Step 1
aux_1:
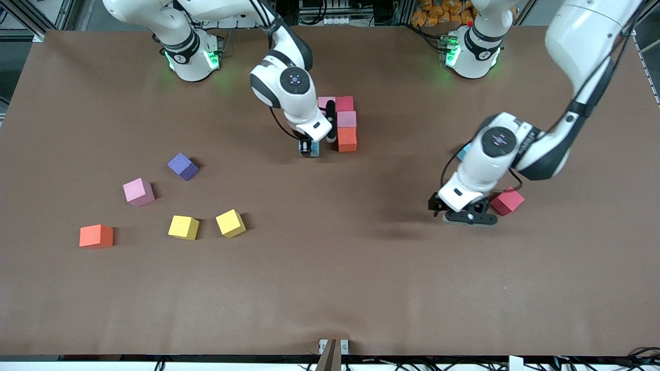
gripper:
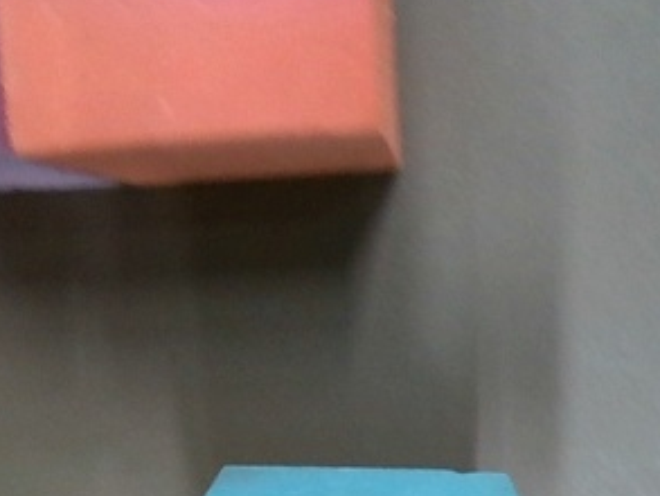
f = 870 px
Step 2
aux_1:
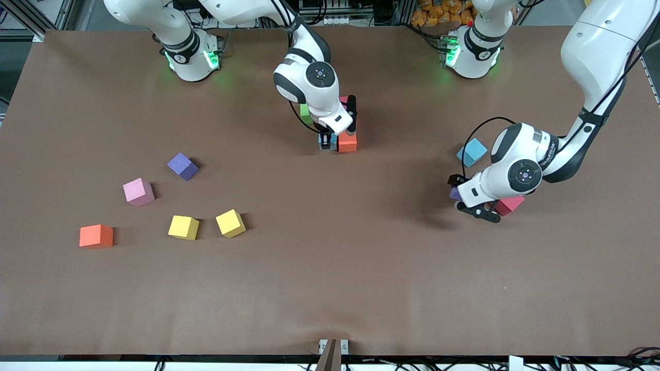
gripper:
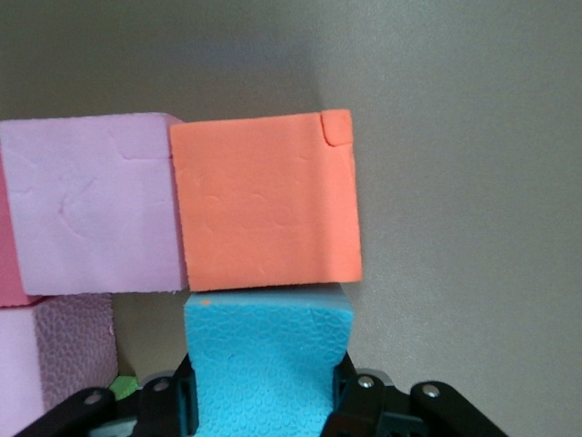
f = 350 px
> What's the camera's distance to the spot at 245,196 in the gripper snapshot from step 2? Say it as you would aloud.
five inches
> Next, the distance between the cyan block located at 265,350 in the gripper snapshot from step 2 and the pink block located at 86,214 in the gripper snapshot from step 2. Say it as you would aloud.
three inches
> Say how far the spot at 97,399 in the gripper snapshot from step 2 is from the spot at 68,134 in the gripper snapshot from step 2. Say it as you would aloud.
three inches
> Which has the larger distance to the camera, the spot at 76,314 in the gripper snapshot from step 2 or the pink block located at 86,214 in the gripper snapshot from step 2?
the spot at 76,314 in the gripper snapshot from step 2
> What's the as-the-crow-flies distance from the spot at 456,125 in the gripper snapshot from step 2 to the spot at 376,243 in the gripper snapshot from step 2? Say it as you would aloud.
three inches
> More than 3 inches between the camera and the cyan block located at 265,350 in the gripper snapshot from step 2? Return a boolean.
true
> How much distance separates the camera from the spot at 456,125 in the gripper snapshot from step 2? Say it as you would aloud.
seven inches
